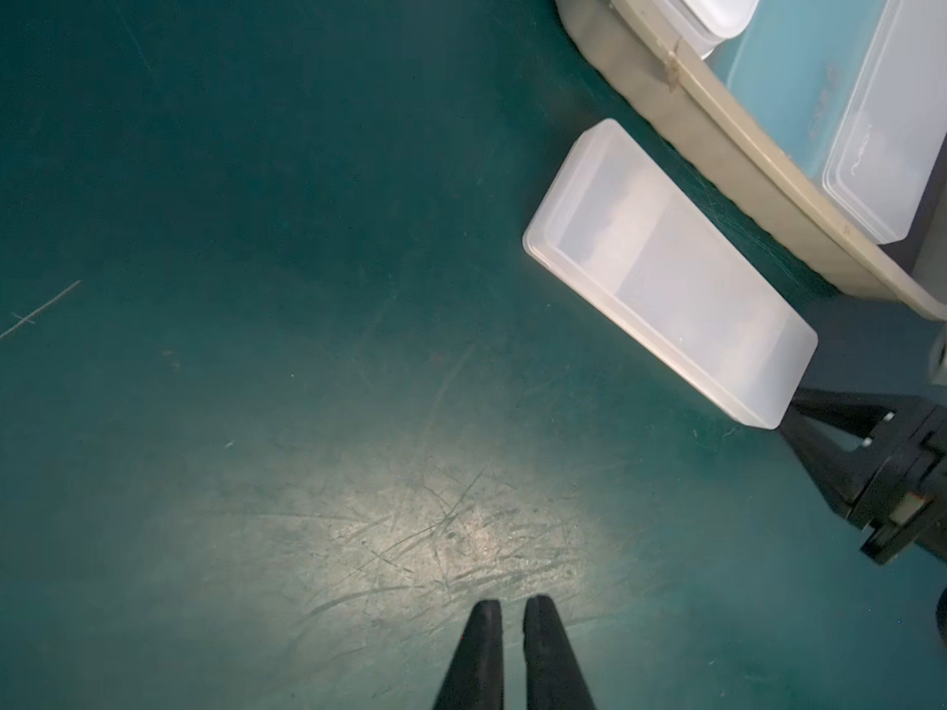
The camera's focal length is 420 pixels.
depth at the storage box at [704, 134]	206mm
the frosted white pencil case at [671, 272] real width	74mm
